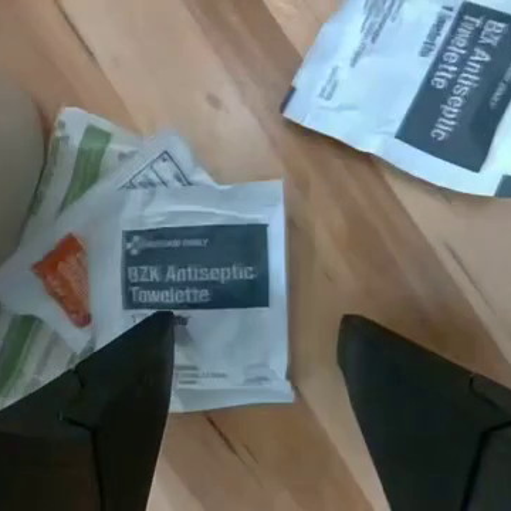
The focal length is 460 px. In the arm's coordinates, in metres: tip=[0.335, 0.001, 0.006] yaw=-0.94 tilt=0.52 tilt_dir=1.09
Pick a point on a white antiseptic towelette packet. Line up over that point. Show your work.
White antiseptic towelette packet: at (193, 290)
Spot straight below the gripper: (270, 342)
Offset right in the picture ≈ -0.018 m
Offset up in the picture ≈ 0.012 m
Picture right, in the arm's axes = (cos(yaw), sin(yaw)) = (cos(-0.94), sin(-0.94)) = (0.590, -0.808)
Picture up, in the arm's axes = (-sin(yaw), cos(yaw)) = (0.808, 0.590)
Move = offset right · picture right + offset up · picture up = -0.018 · (0.590, -0.808) + 0.012 · (0.808, 0.590) = (-0.001, 0.022) m
Goal = tip + move = (0.335, 0.001) + (-0.001, 0.022) = (0.334, 0.023) m
Length of the move = √((-0.001)² + 0.022²) = 0.022 m
Already lined up (within 0.02 m)? 0.022 ≥ 0.02, so no
